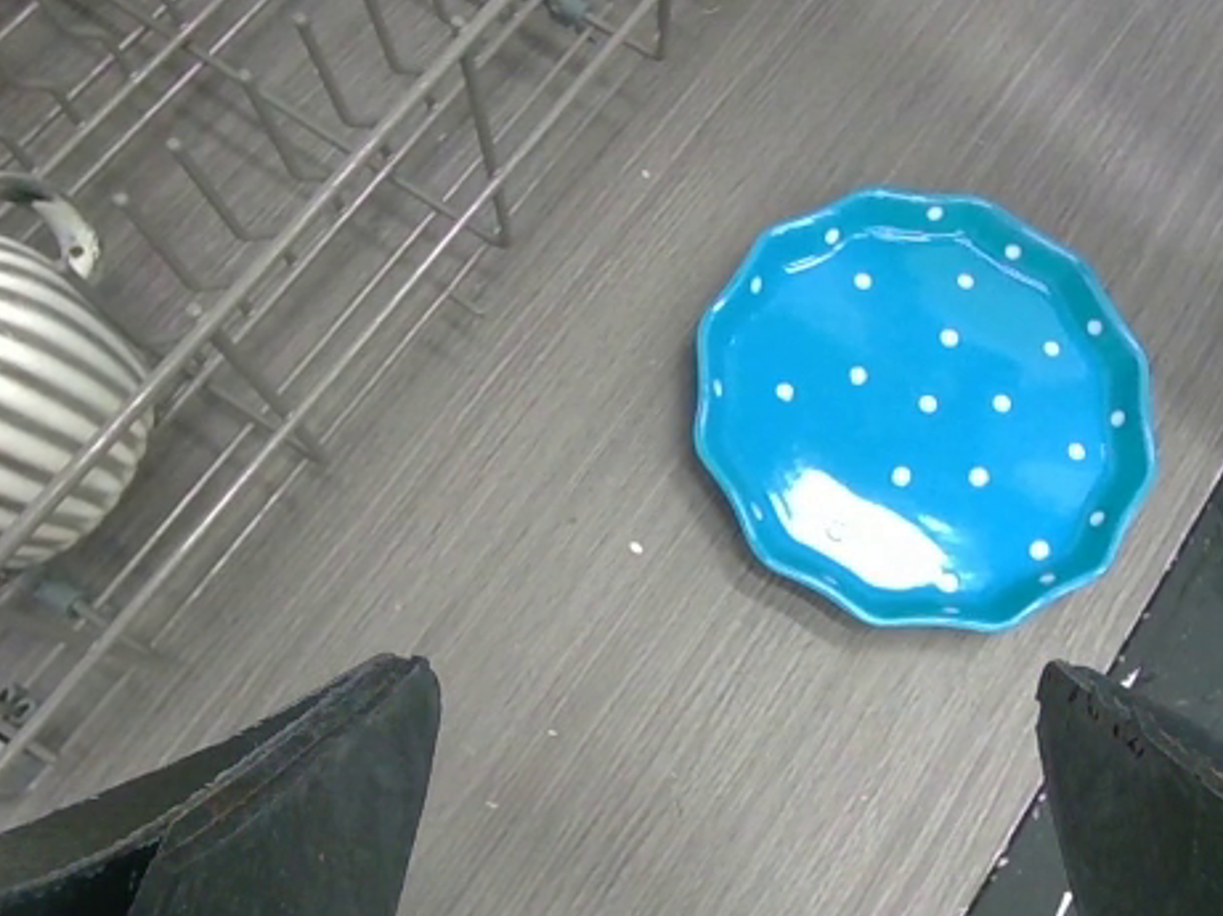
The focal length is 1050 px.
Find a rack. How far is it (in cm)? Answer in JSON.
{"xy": [298, 107], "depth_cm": 44.9}
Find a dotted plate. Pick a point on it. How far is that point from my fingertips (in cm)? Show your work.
Where the fingertips would meet: pixel (735, 677), depth ≈ 14.9 cm
Dotted plate: pixel (924, 383), depth ≈ 44.6 cm
Forward = object depth − fingertip depth = 44.6 − 14.9 = 29.7 cm
Right of the fingertips ≈ 7.4 cm
Down from the fingertips ≈ -8.9 cm
Straight-line distance = √(forward² + right² + down²) = √(29.7² + 7.4² + (-8.9)²) = 31.9 cm
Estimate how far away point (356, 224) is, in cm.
43.9
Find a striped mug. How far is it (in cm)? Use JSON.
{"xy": [22, 370], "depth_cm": 28.4}
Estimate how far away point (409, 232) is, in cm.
44.1
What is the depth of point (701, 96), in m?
0.477
